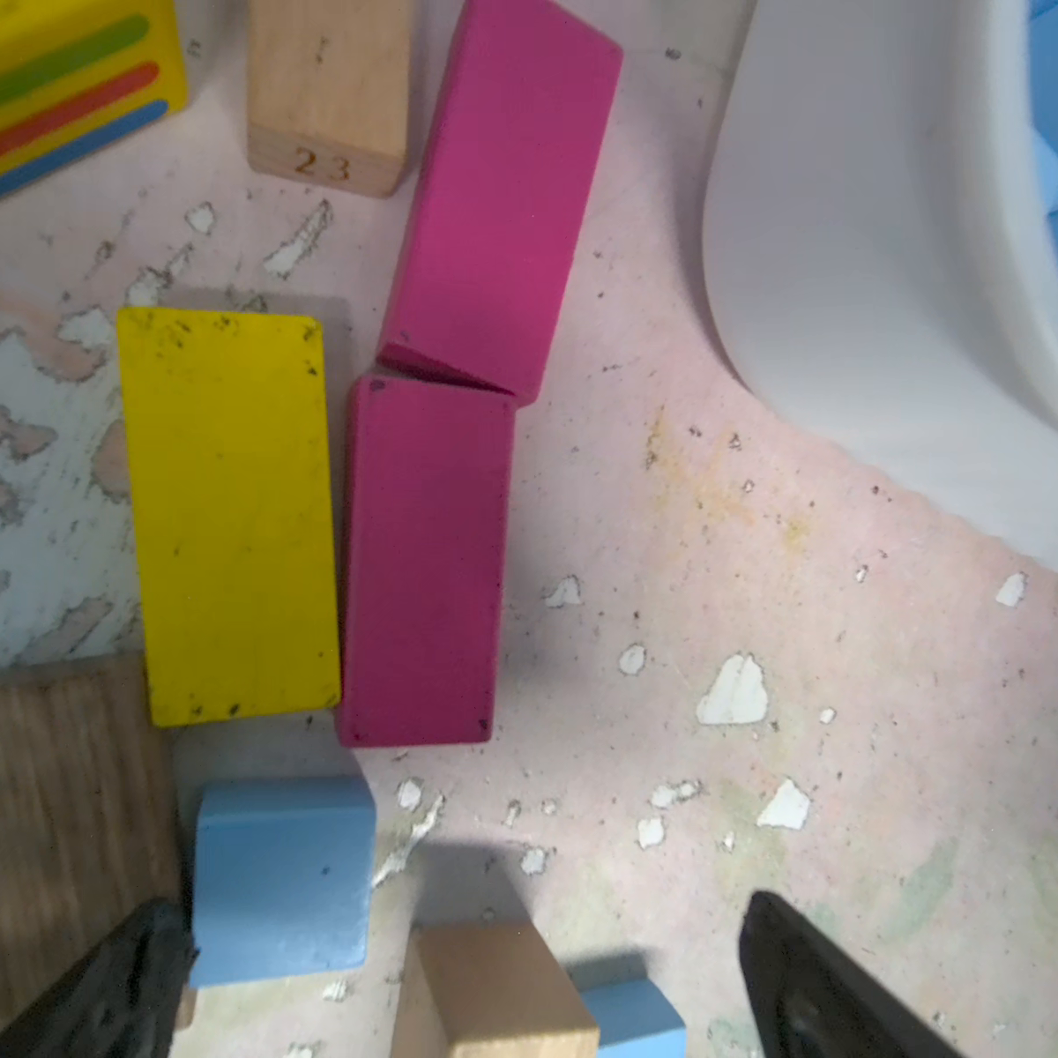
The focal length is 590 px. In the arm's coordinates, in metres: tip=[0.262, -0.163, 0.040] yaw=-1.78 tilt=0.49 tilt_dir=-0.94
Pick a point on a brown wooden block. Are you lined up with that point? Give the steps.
Brown wooden block: pixel (51, 769)
Spot straight below the gripper: (411, 809)
Gap right in the picture ~ -0.059 m
Gap up in the picture ~ 0.023 m
Picture right, in the arm's axes = (cos(yaw), sin(yaw)) = (cos(-1.78), sin(-1.78)) = (-0.208, -0.978)
Picture up, in the arm's axes = (-sin(yaw), cos(yaw)) = (0.978, -0.208)
Move = gap right * picture right + gap up * picture up = -0.059 * (-0.208, -0.978) + 0.023 * (0.978, -0.208) = (0.035, 0.053) m
Target = tip + move = (0.262, -0.163) + (0.035, 0.053) = (0.297, -0.110) m
Length of the move = sqrt(0.035**2 + 0.053**2) = 0.064 m
Lined up (within 0.02 m)? 0.064 >= 0.02, so no
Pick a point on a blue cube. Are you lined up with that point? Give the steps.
Blue cube: pixel (280, 901)
Spot straight below the gripper: (411, 809)
Gap right in the picture ~ -0.026 m
Gap up in the picture ~ -0.002 m
Picture right, in the arm's axes = (cos(yaw), sin(yaw)) = (cos(-1.78), sin(-1.78)) = (-0.208, -0.978)
Picture up, in the arm's axes = (-sin(yaw), cos(yaw)) = (0.978, -0.208)
Move = gap right * picture right + gap up * picture up = -0.026 * (-0.208, -0.978) + (-0.002) * (0.978, -0.208) = (0.003, 0.026) m
Target = tip + move = (0.262, -0.163) + (0.003, 0.026) = (0.265, -0.137) m
Length of the move = sqrt(0.003**2 + 0.026**2) = 0.026 m
Lined up (within 0.02 m)? 0.026 >= 0.02, so no
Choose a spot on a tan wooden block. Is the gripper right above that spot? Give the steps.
Tan wooden block: pixel (328, 49)
Spot straight below the gripper: (411, 809)
Gap right in the picture ~ -0.015 m
Gap up in the picture ~ 0.128 m
Picture right, in the arm's axes = (cos(yaw), sin(yaw)) = (cos(-1.78), sin(-1.78)) = (-0.208, -0.978)
Picture up, in the arm's axes = (-sin(yaw), cos(yaw)) = (0.978, -0.208)
Move = gap right * picture right + gap up * picture up = -0.015 * (-0.208, -0.978) + 0.128 * (0.978, -0.208) = (0.128, -0.012) m
Target = tip + move = (0.262, -0.163) + (0.128, -0.012) = (0.390, -0.175) m
Length of the move = sqrt(0.128**2 + (-0.012)**2) = 0.129 m
Lined up (within 0.02 m)? 0.129 >= 0.02, so no
